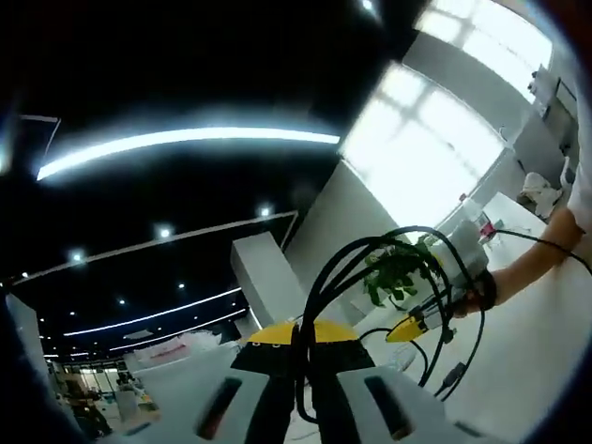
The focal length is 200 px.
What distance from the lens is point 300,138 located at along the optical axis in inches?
85.62

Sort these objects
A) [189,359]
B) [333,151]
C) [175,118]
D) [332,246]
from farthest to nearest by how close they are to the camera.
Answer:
1. [332,246]
2. [333,151]
3. [175,118]
4. [189,359]

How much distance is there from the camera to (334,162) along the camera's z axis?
3221 mm

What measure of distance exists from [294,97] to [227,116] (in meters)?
0.818

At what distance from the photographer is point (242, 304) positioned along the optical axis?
554.0 cm

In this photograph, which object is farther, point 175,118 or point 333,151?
point 333,151

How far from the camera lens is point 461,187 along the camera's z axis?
1.631 metres

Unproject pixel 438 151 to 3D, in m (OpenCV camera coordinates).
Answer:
(1.655, -0.836, 1.766)

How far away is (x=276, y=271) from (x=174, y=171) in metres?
2.164

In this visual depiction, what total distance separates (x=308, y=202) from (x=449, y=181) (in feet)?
8.317

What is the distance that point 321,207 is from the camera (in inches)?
140.60

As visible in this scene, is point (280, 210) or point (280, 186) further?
point (280, 210)

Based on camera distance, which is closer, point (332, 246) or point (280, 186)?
point (280, 186)

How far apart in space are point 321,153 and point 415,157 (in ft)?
4.734

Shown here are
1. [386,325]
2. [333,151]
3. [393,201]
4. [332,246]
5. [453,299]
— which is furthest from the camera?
[332,246]

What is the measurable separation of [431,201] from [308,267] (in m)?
2.866

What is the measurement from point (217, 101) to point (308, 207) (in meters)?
2.662

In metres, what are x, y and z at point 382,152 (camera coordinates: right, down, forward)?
(1.171, -0.956, 2.409)

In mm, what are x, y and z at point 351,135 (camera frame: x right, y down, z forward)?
(834, -1324, 2744)

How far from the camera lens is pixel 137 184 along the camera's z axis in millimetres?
1801

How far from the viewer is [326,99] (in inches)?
87.74

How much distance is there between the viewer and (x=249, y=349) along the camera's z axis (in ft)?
0.229

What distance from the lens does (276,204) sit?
11.187 ft
